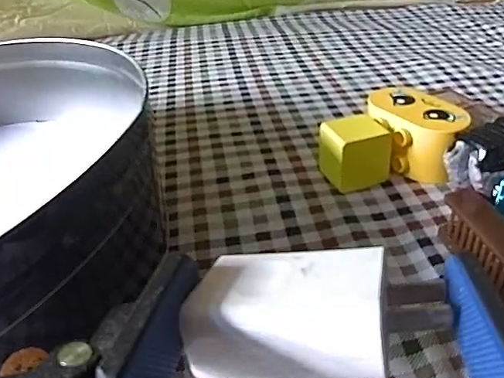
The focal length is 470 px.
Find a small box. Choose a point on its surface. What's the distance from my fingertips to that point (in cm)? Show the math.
Where the fingertips would meet: at (318, 262), depth ≈ 13.1 cm
Small box: at (356, 145), depth ≈ 22.7 cm
Ahead = object depth − fingertip depth = 22.7 − 13.1 = 9.6 cm
Right of the fingertips ≈ 1.8 cm
Down from the fingertips ≈ -3.2 cm
Total distance = √(ahead² + right² + down²) = √(9.6² + 1.8² + (-3.2)²) = 10.3 cm
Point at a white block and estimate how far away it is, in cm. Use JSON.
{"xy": [266, 317], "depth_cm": 9.8}
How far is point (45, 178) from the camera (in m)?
0.232
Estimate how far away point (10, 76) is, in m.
0.274
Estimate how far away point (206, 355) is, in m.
0.102
